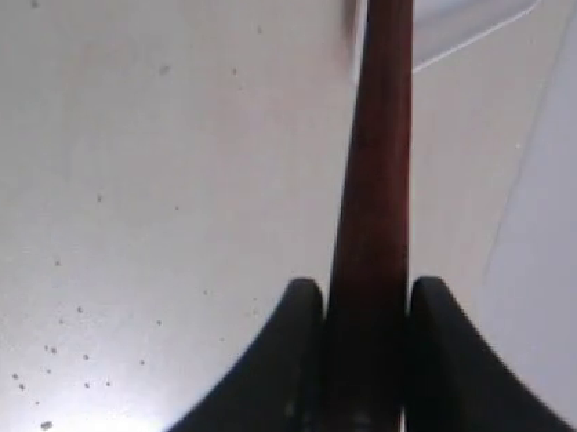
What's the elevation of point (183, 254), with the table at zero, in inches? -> 0.0 inches
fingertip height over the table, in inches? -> 5.9 inches
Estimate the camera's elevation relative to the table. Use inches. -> 7.4 inches
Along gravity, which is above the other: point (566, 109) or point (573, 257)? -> Point (573, 257)
